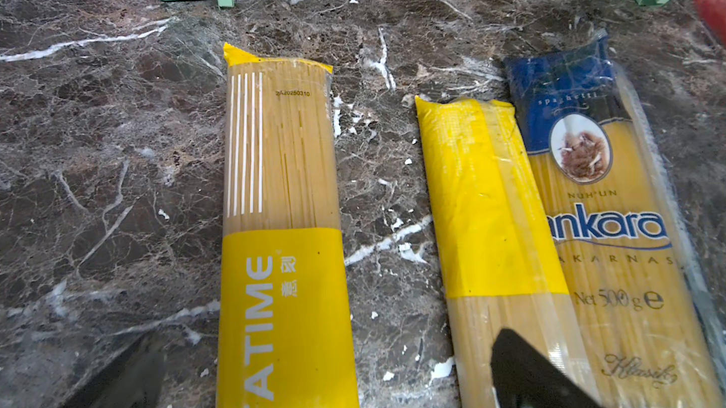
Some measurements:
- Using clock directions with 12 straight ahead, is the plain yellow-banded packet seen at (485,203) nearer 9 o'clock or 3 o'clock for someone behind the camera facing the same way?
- 3 o'clock
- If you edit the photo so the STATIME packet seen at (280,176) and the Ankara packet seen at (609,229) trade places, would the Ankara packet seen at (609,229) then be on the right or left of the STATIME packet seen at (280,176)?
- Left
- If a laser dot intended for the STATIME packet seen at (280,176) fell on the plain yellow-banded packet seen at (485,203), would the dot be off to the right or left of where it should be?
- Right
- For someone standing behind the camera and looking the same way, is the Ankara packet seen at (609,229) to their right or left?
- Right
